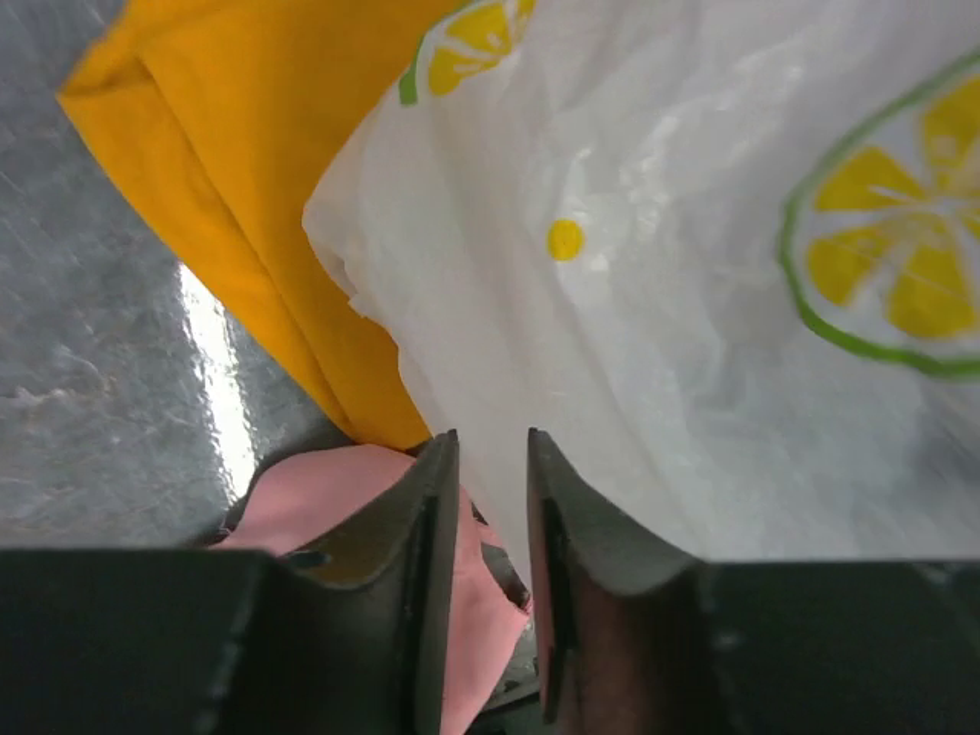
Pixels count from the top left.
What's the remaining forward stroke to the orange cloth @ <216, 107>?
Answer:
Approx. 16.4 cm.
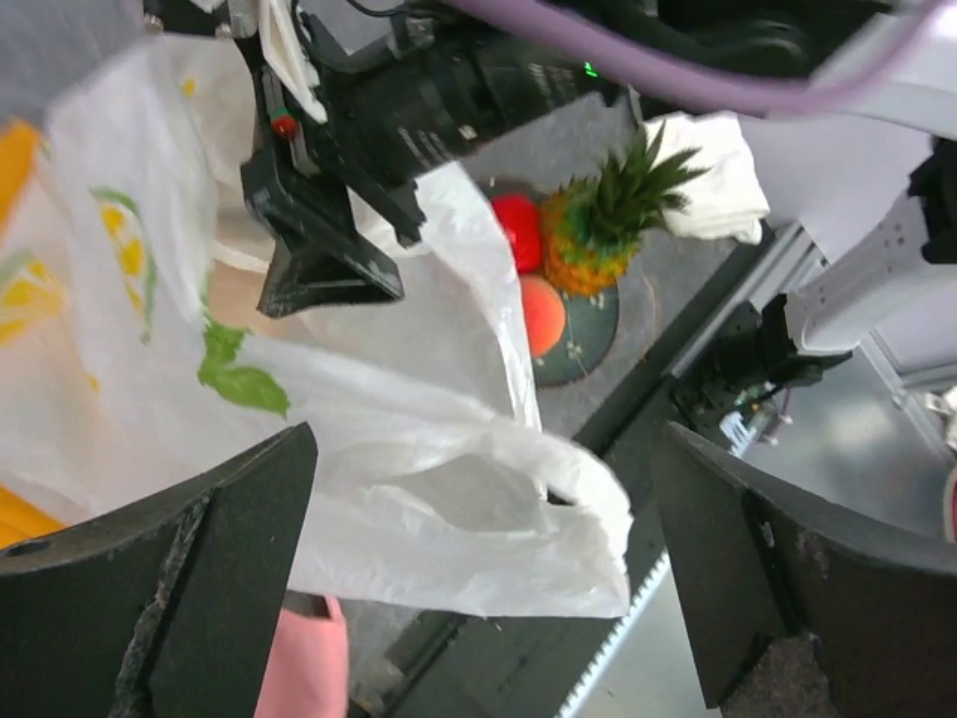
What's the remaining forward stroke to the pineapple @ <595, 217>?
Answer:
Approx. 32.2 cm.
